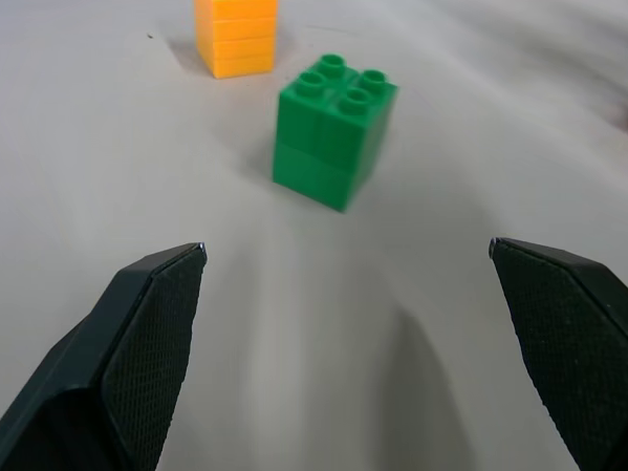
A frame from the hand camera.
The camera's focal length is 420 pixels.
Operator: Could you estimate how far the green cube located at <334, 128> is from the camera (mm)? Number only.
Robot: 134
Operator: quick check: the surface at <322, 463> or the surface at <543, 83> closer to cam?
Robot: surface at <322, 463>
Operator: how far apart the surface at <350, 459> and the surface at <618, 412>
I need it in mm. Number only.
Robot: 59
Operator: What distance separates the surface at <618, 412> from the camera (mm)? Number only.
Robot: 60
